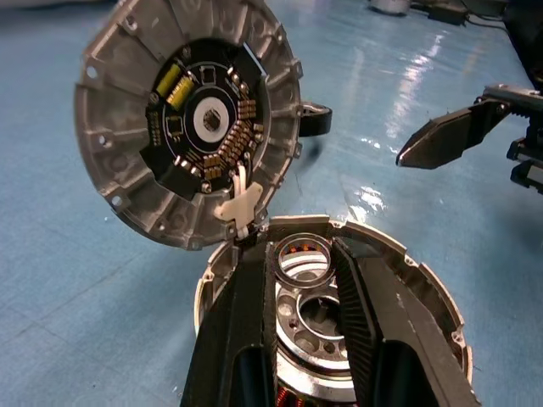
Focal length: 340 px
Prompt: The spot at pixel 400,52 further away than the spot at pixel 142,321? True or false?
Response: true

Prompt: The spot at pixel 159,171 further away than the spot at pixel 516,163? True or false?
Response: false

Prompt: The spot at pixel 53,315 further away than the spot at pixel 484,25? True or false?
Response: false

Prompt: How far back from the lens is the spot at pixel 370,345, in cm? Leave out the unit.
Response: 6.5

